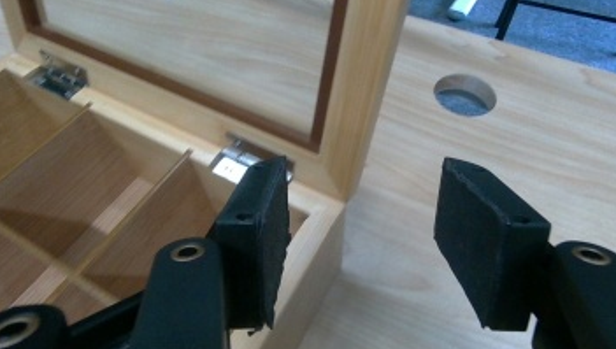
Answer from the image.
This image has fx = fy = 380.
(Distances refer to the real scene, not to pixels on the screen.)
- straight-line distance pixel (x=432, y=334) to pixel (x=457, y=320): 16 millimetres
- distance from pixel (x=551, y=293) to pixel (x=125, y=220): 159 millimetres
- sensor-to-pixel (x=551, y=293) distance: 66 millimetres
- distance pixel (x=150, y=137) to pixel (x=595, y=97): 332 millimetres
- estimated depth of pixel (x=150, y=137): 194 millimetres
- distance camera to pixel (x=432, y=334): 202 millimetres
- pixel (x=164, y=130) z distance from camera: 195 millimetres
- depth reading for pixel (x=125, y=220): 168 millimetres
